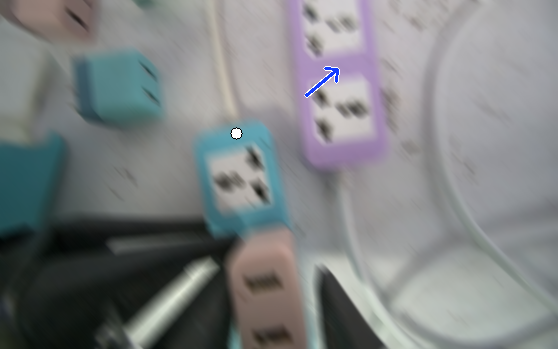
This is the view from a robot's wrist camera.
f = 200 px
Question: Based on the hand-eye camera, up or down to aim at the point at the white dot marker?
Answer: Up

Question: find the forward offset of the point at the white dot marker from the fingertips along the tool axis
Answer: ~2.2 in

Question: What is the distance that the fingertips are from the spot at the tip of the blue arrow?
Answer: ~4.6 in

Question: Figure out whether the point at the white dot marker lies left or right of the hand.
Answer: Left

